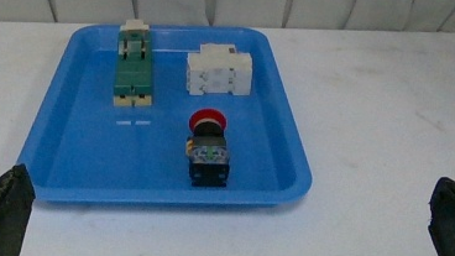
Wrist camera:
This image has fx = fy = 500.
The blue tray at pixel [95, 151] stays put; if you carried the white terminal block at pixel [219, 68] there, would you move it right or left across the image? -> left
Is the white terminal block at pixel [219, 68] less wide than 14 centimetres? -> yes
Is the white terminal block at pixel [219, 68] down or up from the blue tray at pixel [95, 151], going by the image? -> up
